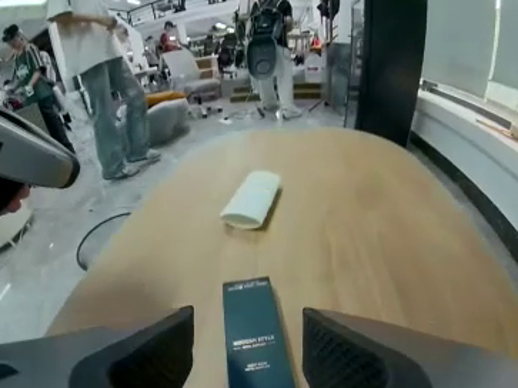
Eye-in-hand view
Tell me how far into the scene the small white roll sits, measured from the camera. That's 27 cm.
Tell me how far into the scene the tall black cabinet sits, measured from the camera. That's 100 cm.
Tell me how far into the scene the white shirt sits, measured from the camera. That's 94 cm.
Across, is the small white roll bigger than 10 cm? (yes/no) No
